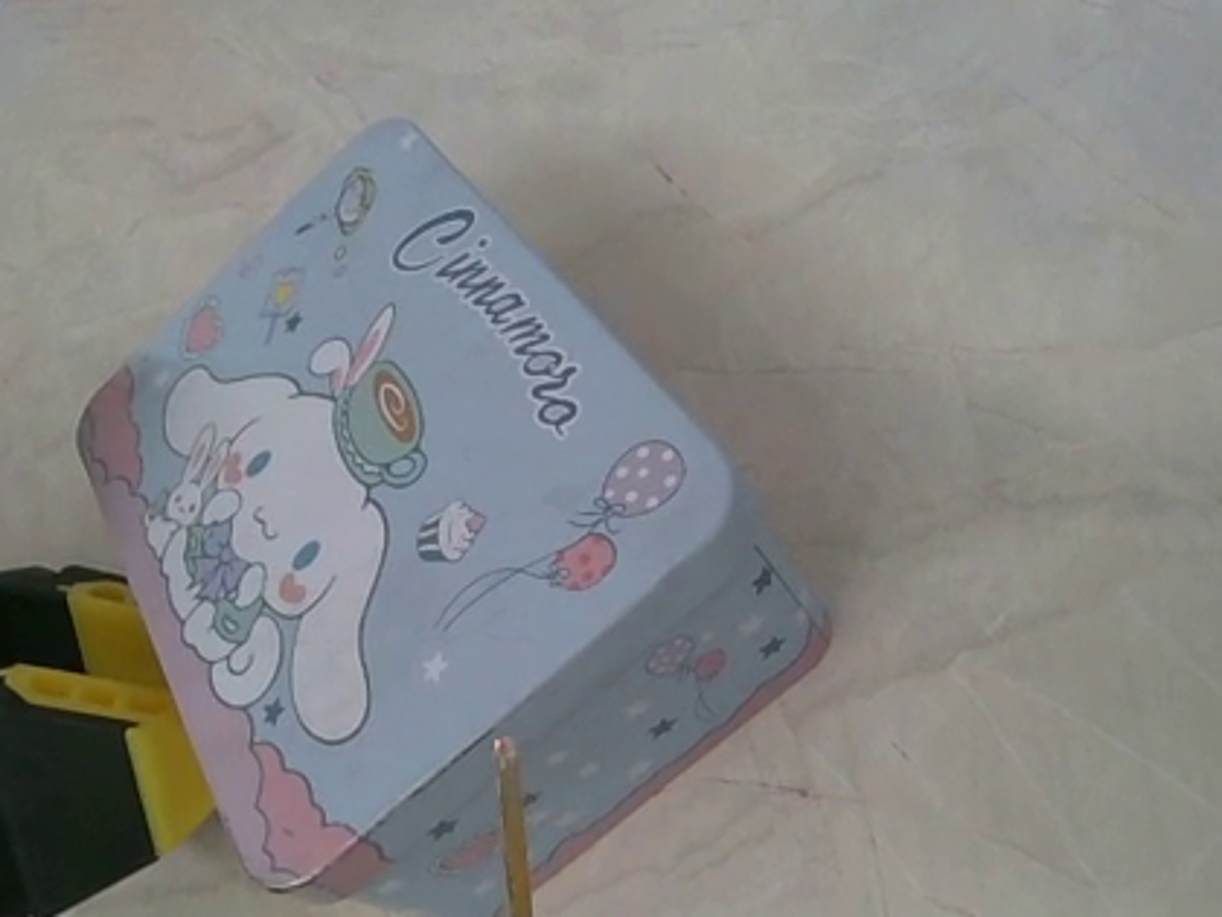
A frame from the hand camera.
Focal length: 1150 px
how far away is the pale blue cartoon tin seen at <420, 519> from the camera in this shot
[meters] Close to 0.241 m.
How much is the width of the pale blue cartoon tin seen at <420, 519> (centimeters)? I'd say 12.6 cm.
